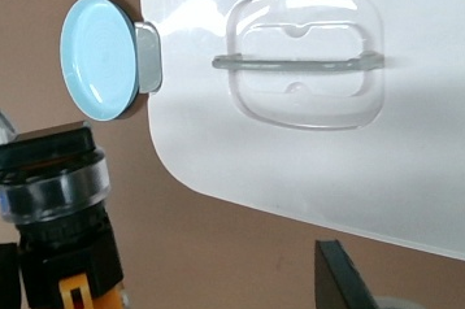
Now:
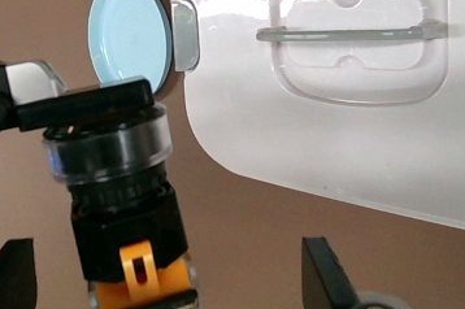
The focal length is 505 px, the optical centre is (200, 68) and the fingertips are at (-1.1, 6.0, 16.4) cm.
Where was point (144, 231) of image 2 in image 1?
[81, 265]
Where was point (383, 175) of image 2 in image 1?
[329, 195]
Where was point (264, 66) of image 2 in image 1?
[221, 90]
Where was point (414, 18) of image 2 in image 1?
[355, 50]
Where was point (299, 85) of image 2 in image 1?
[253, 108]
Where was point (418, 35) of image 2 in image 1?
[357, 67]
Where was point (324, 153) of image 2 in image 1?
[275, 173]
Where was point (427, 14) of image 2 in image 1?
[367, 46]
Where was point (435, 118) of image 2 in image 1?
[374, 142]
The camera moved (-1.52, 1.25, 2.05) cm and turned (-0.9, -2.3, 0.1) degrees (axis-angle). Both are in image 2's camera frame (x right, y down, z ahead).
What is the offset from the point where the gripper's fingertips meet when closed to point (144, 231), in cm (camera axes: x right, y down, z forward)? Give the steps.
Same point in image 1: (81, 265)
Lens distortion: small
With the camera's turn undone = (81, 265) rotated by (0.9, 2.3, -0.1) degrees = (103, 254)
Disparity in x = 103 - 144 = -41 px
Pixels from centre = 103 - 200 = -97 px
Depth = (focal length * move right - pixels from centre * move ahead) / disparity = (505 * (-1.52) - (-97) * 2.05) / (-41) = (-767.6 - (-198.85)) / (-41) = -568.75 / (-41) = 13.9 cm
Right of the camera = (x - centre x) * depth / focal length = (144 - 200) * 13.9 / 505 = -1.5 cm
Down from the camera = (y - centre y) * depth / focal length = (231 - 68) * 13.9 / 505 = 4.5 cm
Offset = (right, down, depth) - fingertips = (-1.5, 4.5, 13.9) - (-1.1, 6.0, 16.4) = (-0.4, -1.5, -2.5) cm
Is that point where the fingertips would close? maybe
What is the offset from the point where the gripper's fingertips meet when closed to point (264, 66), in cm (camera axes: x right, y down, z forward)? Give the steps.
Same point in image 1: (221, 90)
Lens distortion: small
With the camera's turn undone = (221, 90) rotated by (0.9, 2.3, -0.1) degrees = (241, 82)
Disparity in x = 241 - 264 = -23 px
Pixels from centre = 241 - 200 = 41 px
Depth = (focal length * move right - pixels from centre * move ahead) / disparity = (505 * (-1.52) - 41 * 2.05) / (-23) = (-767.6 - 84.05) / (-23) = -851.65 / (-23) = 37.0 cm
Right of the camera = (x - centre x) * depth / focal length = (264 - 200) * 37.0 / 505 = 4.7 cm
Down from the camera = (y - centre y) * depth / focal length = (66 - 68) * 37.0 / 505 = -0.1 cm
Offset = (right, down, depth) - fingertips = (4.7, -0.1, 37.0) - (-1.1, 6.0, 16.4) = (5.8, -6.1, 20.6) cm
Is that point where the fingertips would close? no
